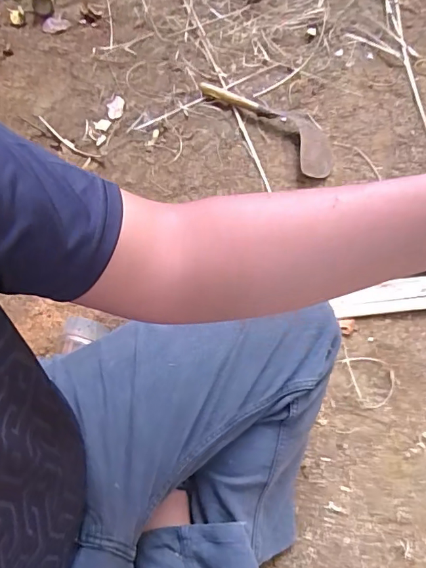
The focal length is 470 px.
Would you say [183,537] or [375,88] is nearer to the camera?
[183,537]

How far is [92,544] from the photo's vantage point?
461 mm

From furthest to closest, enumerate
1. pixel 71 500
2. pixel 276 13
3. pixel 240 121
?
pixel 276 13
pixel 240 121
pixel 71 500

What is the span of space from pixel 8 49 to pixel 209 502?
126.1 centimetres

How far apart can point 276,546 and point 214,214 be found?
0.537 meters

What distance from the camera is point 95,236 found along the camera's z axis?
298 millimetres

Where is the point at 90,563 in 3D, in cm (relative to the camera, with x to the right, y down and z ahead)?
(-12.3, 28.0, 45.2)

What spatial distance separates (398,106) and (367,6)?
409 millimetres

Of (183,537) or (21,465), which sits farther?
(183,537)

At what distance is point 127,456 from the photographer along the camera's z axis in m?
0.540

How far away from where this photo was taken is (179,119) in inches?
45.20

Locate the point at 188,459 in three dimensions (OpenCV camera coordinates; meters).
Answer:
(-0.031, 0.211, 0.551)

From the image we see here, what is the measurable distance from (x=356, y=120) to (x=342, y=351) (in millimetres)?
609

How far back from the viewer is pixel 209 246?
33.5 cm

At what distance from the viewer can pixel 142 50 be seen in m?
1.327

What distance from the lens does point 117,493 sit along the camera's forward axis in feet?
1.656

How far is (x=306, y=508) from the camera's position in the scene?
2.363 ft

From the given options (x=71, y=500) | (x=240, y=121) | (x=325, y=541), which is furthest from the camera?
(x=240, y=121)

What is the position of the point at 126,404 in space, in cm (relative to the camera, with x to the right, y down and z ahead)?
(-10.3, 14.3, 54.3)

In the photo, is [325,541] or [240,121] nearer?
[325,541]

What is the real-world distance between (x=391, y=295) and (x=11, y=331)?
762 millimetres

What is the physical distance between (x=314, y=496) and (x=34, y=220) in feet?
2.108

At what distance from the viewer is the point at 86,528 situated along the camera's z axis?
18.36 inches
